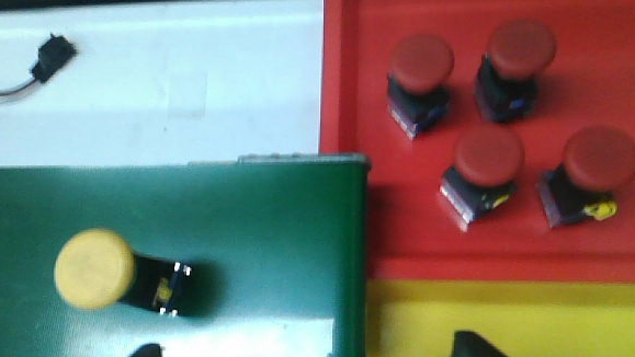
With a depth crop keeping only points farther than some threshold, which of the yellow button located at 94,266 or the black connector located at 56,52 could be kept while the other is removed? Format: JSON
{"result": "the black connector"}

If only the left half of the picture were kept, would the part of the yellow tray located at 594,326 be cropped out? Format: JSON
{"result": "yes"}

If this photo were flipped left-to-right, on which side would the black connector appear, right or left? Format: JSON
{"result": "right"}

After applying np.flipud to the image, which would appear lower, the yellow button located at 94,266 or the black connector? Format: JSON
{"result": "the black connector"}

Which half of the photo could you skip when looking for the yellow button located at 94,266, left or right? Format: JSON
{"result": "right"}

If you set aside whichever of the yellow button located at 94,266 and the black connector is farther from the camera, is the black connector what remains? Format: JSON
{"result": "no"}

